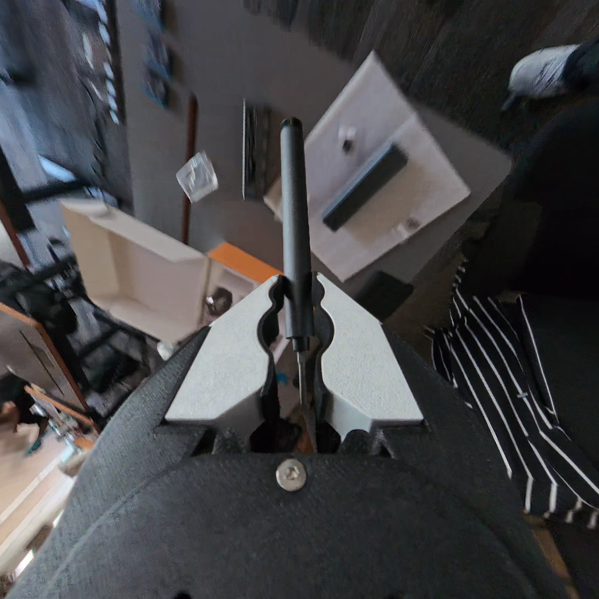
Question: So how far away from us is the black screwdriver at (294, 207) in this picture? (Unit: inches)
Answer: 6.1

Question: So how far away from us is point (541, 30) in this picture? (Unit: inches)
Answer: 30.6

Question: So how far away from us is point (588, 22) in this picture? (Unit: inches)
Answer: 29.3

Question: So how far away from us is point (277, 8) in this picture? (Unit: inches)
Answer: 34.7

